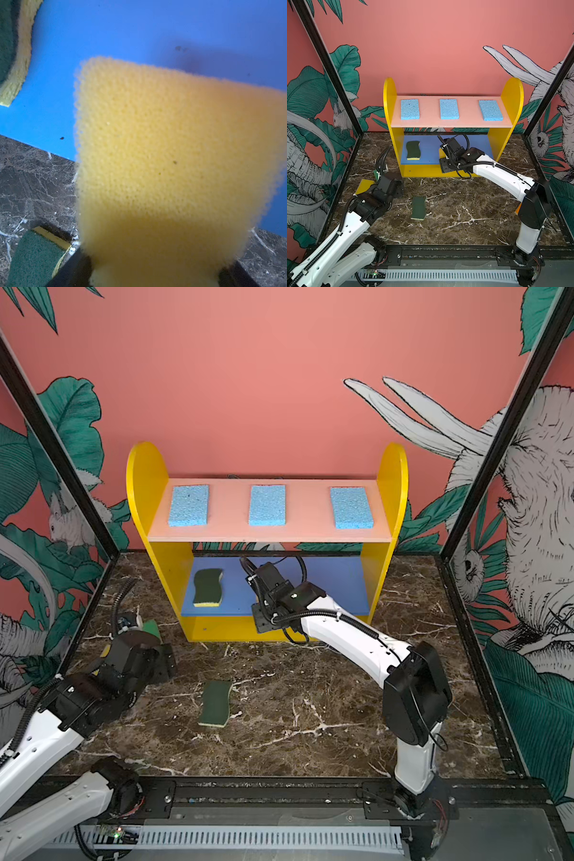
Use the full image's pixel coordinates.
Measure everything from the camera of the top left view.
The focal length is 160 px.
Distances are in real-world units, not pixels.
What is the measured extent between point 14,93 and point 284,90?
215 mm

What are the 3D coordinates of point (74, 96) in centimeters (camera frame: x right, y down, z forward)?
(-5.6, -3.6, 13.6)

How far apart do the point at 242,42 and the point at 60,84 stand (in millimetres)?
152

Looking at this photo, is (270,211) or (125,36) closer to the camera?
(270,211)

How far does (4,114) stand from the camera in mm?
141

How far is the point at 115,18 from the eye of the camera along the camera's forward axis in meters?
0.142

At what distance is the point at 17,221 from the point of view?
273 millimetres

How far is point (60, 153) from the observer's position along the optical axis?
0.428 feet

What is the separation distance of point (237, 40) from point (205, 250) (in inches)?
5.66

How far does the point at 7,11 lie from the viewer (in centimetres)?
12.7

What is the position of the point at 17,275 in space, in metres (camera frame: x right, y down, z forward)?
(-0.183, 0.180, 0.237)

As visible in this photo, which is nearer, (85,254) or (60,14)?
(85,254)

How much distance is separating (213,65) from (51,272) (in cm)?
31.9

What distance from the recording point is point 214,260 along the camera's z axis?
0.222ft

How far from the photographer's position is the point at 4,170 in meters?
0.289

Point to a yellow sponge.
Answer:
[171, 148]

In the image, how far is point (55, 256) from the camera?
0.237 m

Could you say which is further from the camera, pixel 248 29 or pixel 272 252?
pixel 272 252
